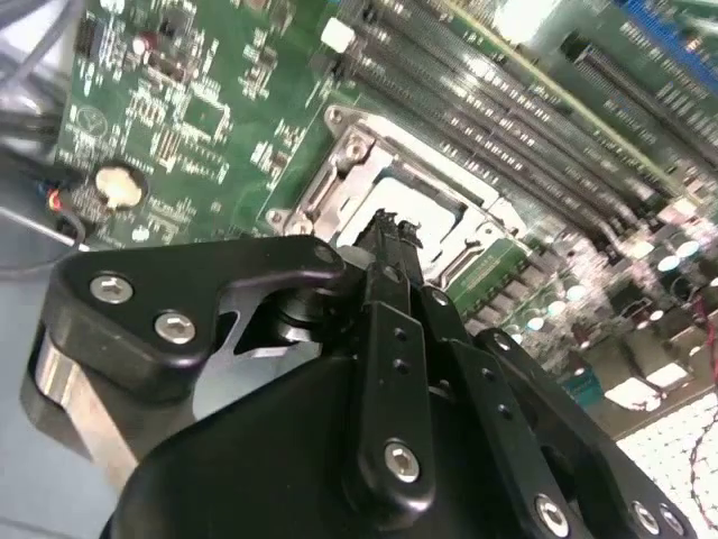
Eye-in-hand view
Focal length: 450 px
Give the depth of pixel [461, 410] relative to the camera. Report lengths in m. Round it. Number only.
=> 0.09
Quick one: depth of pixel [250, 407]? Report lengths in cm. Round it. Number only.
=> 7
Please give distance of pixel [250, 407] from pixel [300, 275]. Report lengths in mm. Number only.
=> 38
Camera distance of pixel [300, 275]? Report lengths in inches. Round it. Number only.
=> 4
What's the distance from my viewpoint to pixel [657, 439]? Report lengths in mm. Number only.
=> 218
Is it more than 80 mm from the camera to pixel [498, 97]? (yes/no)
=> Yes
